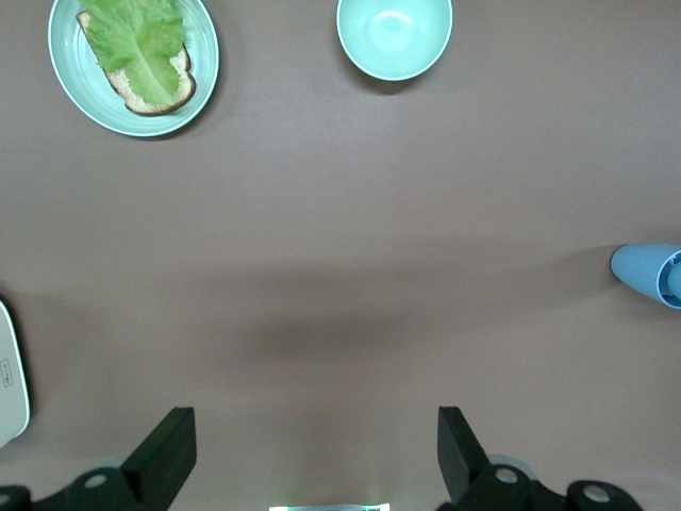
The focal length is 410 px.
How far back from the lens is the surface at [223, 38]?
Approx. 522 mm.
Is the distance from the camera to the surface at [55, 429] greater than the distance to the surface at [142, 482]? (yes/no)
Yes.
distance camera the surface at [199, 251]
Approx. 574 mm.
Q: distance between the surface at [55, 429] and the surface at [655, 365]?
Approx. 932 mm.
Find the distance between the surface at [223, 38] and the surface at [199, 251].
Approx. 280 mm.
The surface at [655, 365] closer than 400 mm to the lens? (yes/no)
No.
